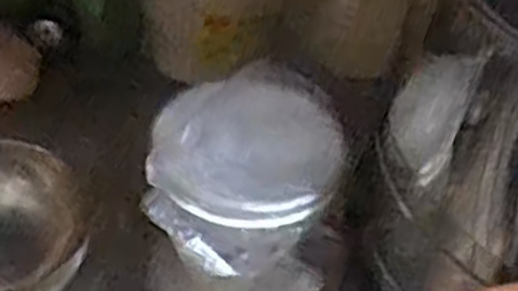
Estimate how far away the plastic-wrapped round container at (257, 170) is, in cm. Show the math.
Edges: (249, 64), (249, 277)
Physical size ≈ 17.0 cm
Apparent size = 277 - 64 = 213 px
Focal length ≈ 910 px
Distance from the camera = focal length × physical size / apparent size = 910 × 17.0 / 213 = 72.6 cm
